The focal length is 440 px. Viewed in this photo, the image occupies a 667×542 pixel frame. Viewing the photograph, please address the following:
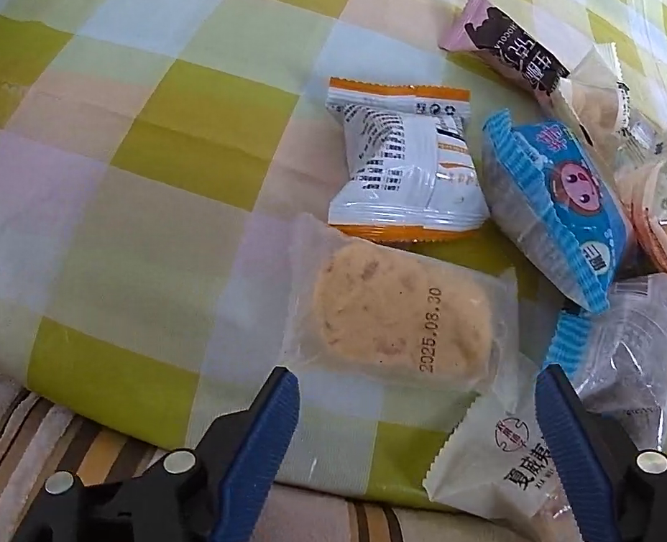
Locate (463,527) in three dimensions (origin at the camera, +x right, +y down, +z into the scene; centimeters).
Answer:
(3.9, 8.5, 12.3)

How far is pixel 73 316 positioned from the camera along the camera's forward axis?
12.3cm

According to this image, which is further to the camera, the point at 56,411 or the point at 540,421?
the point at 56,411

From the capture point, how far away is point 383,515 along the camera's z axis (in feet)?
0.405

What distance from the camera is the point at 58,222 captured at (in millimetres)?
131

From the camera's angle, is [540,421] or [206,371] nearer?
[540,421]

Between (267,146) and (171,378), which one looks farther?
(267,146)

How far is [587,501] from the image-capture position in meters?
0.066

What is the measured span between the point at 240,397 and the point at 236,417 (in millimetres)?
37

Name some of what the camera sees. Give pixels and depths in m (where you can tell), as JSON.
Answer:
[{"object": "white wrapped snack", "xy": [511, 454], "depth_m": 0.130}, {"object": "clear-wrapped round cake", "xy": [395, 324]}, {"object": "desk", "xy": [131, 24], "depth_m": 0.163}]

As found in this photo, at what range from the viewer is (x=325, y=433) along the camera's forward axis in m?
0.130

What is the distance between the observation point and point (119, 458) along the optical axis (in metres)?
0.117

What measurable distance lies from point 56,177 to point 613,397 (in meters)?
0.208

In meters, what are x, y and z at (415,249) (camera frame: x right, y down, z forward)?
(0.029, -0.008, 0.157)

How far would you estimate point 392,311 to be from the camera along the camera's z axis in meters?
0.129

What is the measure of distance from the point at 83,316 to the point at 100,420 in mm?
32

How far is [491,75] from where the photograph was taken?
202 millimetres

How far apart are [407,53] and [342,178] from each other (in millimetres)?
83
